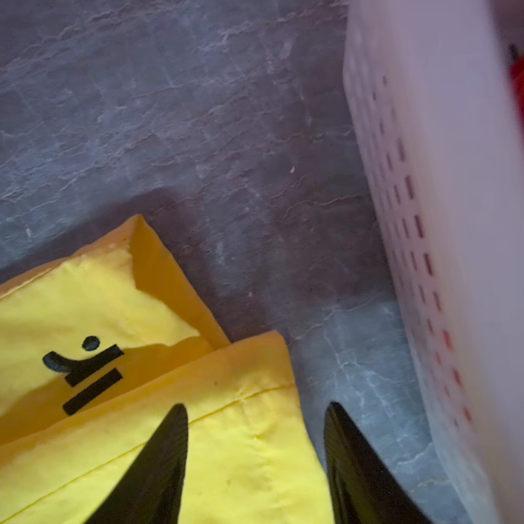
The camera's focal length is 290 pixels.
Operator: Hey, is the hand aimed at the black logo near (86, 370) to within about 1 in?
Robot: no
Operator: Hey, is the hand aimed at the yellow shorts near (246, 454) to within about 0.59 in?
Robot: no
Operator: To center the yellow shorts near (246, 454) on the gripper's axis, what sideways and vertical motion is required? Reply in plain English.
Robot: The in-plane displacement from the gripper axis to the yellow shorts near (246, 454) amounts to 1 mm left and 34 mm down.
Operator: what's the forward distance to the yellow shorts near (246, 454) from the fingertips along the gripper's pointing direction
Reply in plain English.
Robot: Along the gripper's pointing direction, the yellow shorts near (246, 454) lies ahead of the fingertips by 11 mm.
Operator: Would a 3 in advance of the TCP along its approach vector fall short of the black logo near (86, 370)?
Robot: no
